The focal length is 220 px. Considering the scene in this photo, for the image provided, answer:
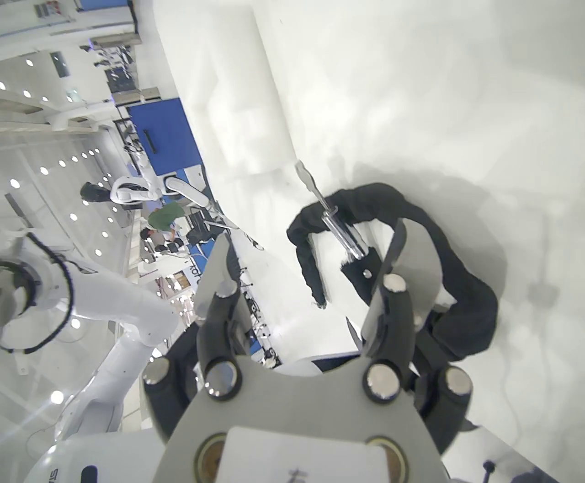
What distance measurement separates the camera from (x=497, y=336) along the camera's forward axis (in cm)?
13.1

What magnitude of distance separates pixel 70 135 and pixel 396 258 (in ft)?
25.764

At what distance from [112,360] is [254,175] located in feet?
1.812

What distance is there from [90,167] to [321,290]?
25.050 ft

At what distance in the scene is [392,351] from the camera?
64 millimetres

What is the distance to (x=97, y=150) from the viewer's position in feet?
17.408

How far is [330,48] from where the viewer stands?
15.0 cm

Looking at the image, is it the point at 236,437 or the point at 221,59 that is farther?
the point at 221,59

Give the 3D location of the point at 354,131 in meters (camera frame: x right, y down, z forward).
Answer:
(0.044, -0.076, 0.162)

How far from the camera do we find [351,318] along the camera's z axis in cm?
28.0

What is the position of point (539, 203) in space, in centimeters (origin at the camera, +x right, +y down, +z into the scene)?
(11.0, -1.3, 9.2)

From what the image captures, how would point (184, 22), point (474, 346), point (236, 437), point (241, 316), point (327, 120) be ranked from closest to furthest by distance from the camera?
point (236, 437)
point (241, 316)
point (474, 346)
point (327, 120)
point (184, 22)

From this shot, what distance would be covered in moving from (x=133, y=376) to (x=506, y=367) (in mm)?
697

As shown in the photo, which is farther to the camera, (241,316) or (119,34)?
(119,34)

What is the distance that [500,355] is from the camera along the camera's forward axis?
0.438 feet

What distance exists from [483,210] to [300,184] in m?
0.176

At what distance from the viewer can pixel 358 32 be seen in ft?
0.422

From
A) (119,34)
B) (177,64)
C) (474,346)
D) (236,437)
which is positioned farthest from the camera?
(119,34)

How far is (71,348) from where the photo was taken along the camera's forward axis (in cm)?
348.2

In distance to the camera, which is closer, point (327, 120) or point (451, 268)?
point (451, 268)

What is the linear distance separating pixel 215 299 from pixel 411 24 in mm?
163

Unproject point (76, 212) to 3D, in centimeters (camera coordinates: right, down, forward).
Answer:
(-525.3, -46.5, 477.1)

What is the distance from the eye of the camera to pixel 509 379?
0.133 meters
